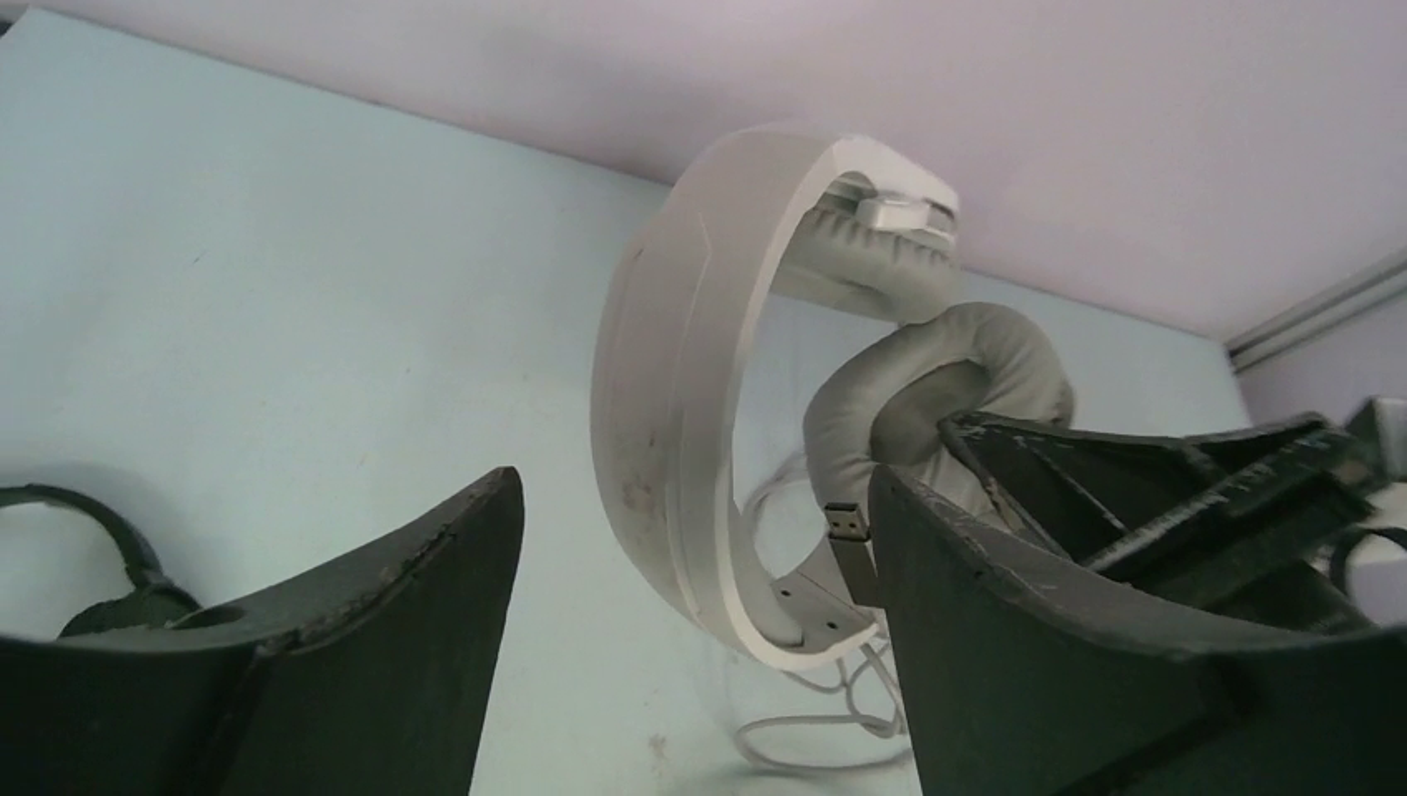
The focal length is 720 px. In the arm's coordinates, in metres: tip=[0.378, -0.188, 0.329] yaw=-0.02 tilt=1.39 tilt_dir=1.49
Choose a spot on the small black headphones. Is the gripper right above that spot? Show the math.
Small black headphones: pixel (158, 601)
Where the gripper would land: (637, 551)
Offset right in the picture ≈ -0.180 m
Offset up in the picture ≈ 0.021 m (measured in the arm's xy plane; from this camera angle, the point appears below the landing spot)
Picture right, in the arm's axes = (cos(yaw), sin(yaw)) = (cos(-0.02), sin(-0.02)) = (1.000, -0.020)
Picture up, in the arm's axes = (-sin(yaw), cos(yaw)) = (0.020, 1.000)
Move = offset right * picture right + offset up * picture up = -0.180 * (1.000, -0.020) + 0.021 * (0.020, 1.000) = (-0.180, 0.025) m
Goal = tip + move = (0.378, -0.188) + (-0.180, 0.025) = (0.198, -0.163) m
Length of the move = sqrt((-0.180)^2 + 0.025^2) = 0.182 m
Lined up (within 0.02 m)? 0.182 >= 0.02, so no
